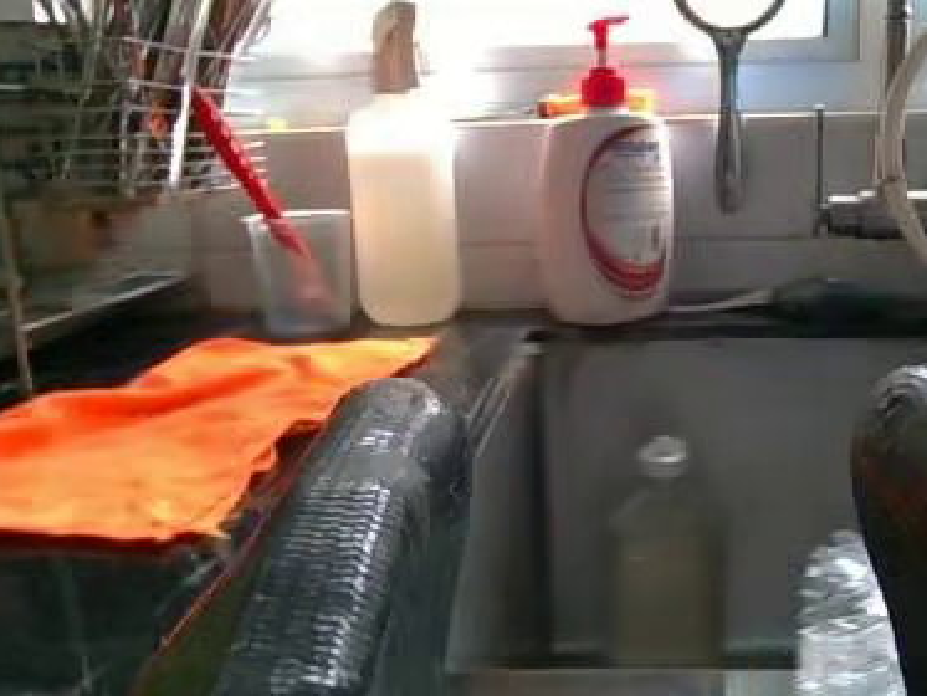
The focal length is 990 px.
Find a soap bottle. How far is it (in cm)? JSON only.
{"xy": [398, 140], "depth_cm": 63.7}
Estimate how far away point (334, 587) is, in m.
0.064
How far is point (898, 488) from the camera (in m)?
0.091
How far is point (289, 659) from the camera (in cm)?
5.9
